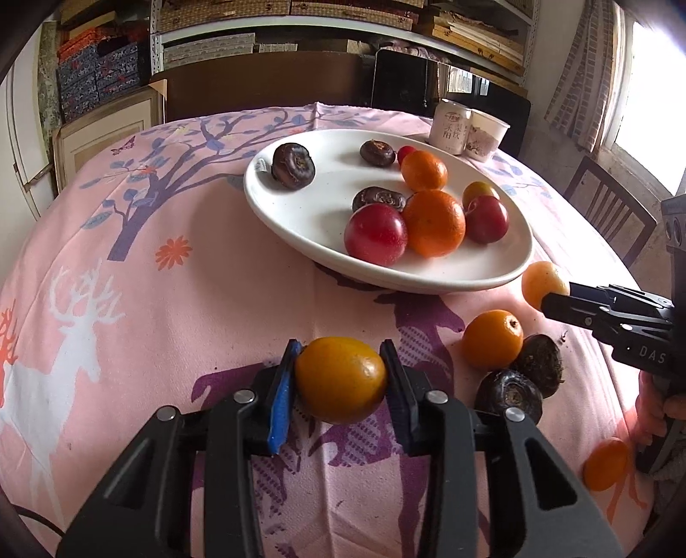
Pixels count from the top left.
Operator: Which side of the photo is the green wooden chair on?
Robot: The wooden chair is on the right side, but it is dark brown rather than green.
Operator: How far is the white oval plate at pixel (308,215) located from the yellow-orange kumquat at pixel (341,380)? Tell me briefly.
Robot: Roughly 143 millimetres in a straight line.
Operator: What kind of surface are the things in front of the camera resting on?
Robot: They are on a table covered with a pink cloth printed with trees and deer.
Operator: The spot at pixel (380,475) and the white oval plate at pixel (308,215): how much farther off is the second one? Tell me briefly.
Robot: Just about 104 millimetres.
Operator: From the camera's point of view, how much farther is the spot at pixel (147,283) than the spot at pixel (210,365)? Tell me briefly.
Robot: Approximately 27 millimetres.
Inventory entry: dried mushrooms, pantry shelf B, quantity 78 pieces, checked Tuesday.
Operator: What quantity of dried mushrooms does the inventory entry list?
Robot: The entry lists 78 pieces of dried mushrooms.
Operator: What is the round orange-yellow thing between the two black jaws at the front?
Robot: It is a small orange-yellow citrus fruit, like a kumquat.
